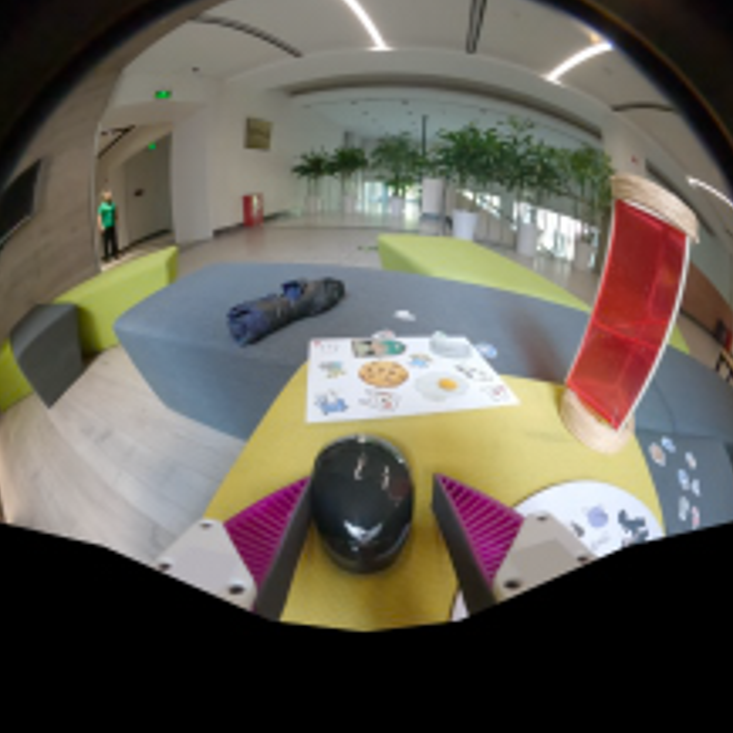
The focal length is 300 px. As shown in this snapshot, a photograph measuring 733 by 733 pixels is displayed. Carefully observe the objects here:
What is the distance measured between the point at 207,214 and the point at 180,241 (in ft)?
2.631

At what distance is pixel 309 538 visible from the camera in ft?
0.545

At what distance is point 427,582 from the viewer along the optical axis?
0.459ft

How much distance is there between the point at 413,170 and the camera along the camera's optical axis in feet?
15.541

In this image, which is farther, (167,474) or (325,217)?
(325,217)

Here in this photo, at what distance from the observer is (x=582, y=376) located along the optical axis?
23.8cm

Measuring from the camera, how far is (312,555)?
155 millimetres

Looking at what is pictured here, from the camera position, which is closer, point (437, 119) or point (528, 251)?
point (528, 251)

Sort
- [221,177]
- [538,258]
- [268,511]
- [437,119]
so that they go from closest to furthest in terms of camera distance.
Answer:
[268,511] → [538,258] → [221,177] → [437,119]

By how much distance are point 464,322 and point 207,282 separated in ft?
2.283

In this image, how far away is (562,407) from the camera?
0.257 m

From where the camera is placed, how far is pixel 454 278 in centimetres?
77.4

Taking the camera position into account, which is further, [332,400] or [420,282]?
[420,282]

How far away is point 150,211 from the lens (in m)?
4.602

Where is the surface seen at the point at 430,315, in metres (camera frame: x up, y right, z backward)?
(0.096, 0.122, -0.547)

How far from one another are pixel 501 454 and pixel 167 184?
25.868ft

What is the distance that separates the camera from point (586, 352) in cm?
23.0

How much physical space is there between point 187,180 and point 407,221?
12.657 feet

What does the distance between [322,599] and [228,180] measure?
207.27 inches

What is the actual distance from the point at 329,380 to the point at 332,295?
0.936ft

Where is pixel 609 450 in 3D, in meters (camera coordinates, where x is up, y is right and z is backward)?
(-0.086, 0.245, -0.209)

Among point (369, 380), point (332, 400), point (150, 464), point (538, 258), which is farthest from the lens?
point (538, 258)

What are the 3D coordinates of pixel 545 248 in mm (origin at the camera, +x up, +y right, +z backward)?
(1873, 2850, -3787)
